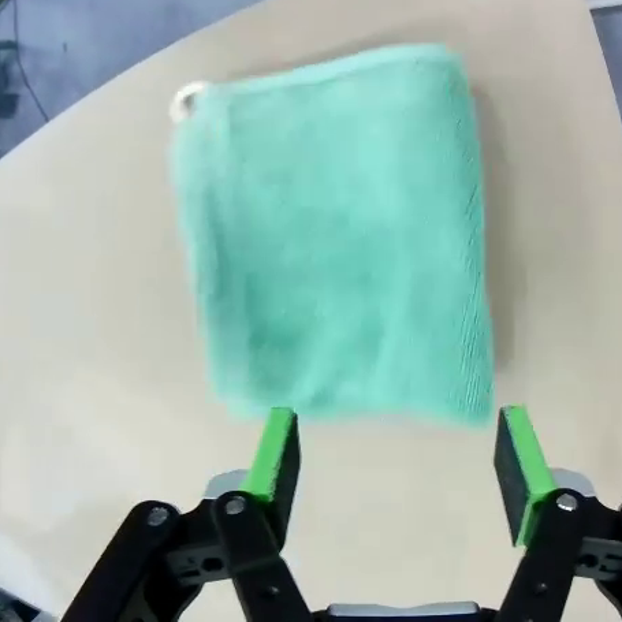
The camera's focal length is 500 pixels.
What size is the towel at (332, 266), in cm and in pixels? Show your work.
Physical size ≈ 17.9 cm
Edge pixels: (320, 63), (342, 415)
Apparent size = √((342 − 320)² + (415 − 63)²) = 353 px
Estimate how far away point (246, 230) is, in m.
0.241
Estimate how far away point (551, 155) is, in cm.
22.5
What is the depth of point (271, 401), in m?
0.262
